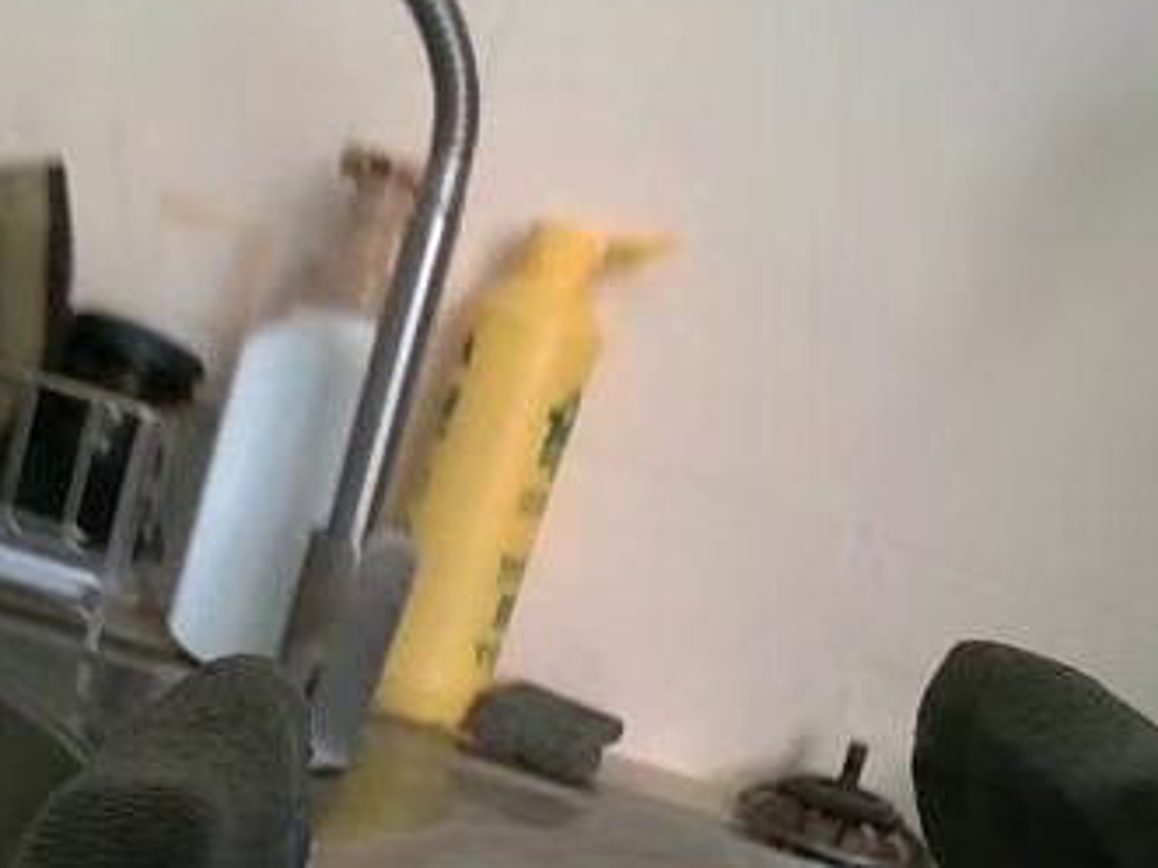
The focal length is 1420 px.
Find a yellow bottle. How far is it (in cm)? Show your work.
Pixel: (477, 502)
Endpoints: (393, 713), (588, 233)
Size in the image = √((588 - 393)² + (713 - 233)²) = 518 px
True size ≈ 19.1 cm
Distance = focal length × true size / size in the image = 1420 × 19.1 / 518 = 52.4 cm
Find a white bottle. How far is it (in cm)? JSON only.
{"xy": [299, 379], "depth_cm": 49.4}
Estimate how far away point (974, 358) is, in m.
0.56
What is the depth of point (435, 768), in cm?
49.0
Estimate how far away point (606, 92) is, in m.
0.54
